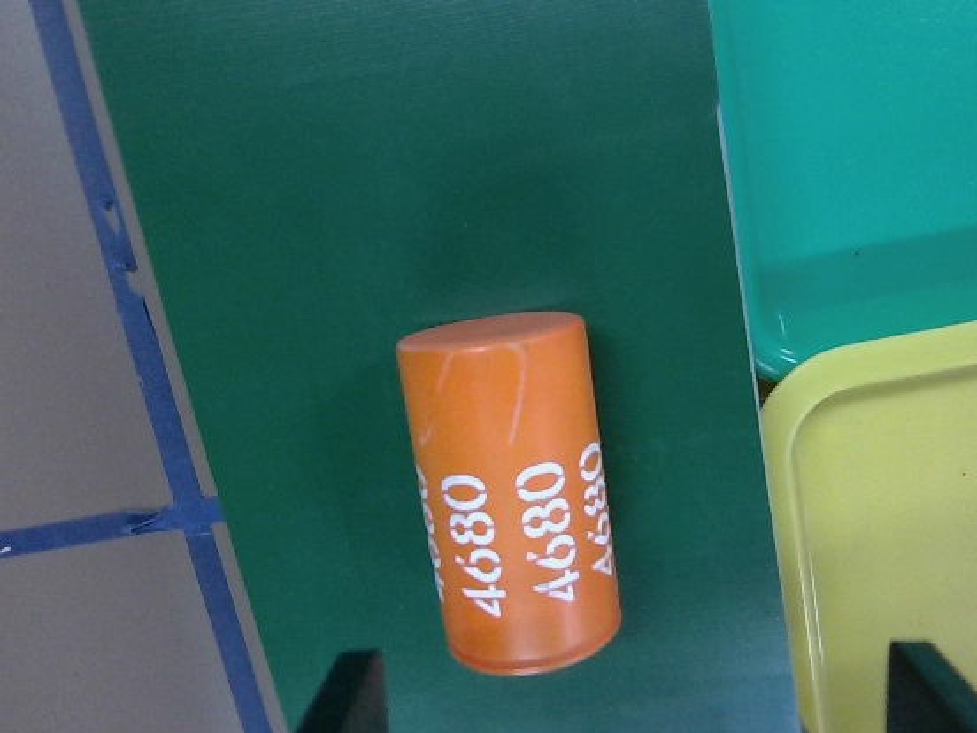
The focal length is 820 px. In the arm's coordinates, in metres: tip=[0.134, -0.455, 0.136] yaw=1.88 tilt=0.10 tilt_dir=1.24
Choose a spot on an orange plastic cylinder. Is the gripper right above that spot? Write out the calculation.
Orange plastic cylinder: pixel (498, 386)
Going straight down, the gripper lands at: (605, 578)
Error right in the image ≈ -0.024 m
Error up in the image ≈ 0.051 m
Image right, in the arm's axes = (cos(yaw), sin(yaw)) = (cos(1.88), sin(1.88)) = (-0.304, 0.953)
Image up, in the arm's axes = (-sin(yaw), cos(yaw)) = (-0.953, -0.304)
Move = error right × image right + error up × image up = -0.024 × (-0.304, 0.953) + 0.051 × (-0.953, -0.304) = (-0.041, -0.038) m
Target = tip + move = (0.134, -0.455) + (-0.041, -0.038) = (0.093, -0.493) m
Length of the move = √((-0.041)² + (-0.038)²) = 0.056 m
Lined up (within 0.02 m)? 0.056 ≥ 0.02, so no
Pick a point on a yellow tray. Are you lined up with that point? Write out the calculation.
Yellow tray: pixel (949, 464)
Going straight down, the gripper lands at: (605, 578)
Error right in the image ≈ 0.141 m
Error up in the image ≈ -0.006 m (measured parallel to the ground, though from here the point appears above the landing spot)
Image right, in the arm's axes = (cos(yaw), sin(yaw)) = (cos(1.88), sin(1.88)) = (-0.304, 0.953)
Image up, in the arm's axes = (-sin(yaw), cos(yaw)) = (-0.953, -0.304)
Move = error right × image right + error up × image up = 0.141 × (-0.304, 0.953) + (-0.006) × (-0.953, -0.304) = (-0.037, 0.136) m
Target = tip + move = (0.134, -0.455) + (-0.037, 0.136) = (0.097, -0.319) m
Length of the move = √((-0.037)² + 0.136²) = 0.141 m
Lined up (within 0.02 m)? 0.141 ≥ 0.02, so no
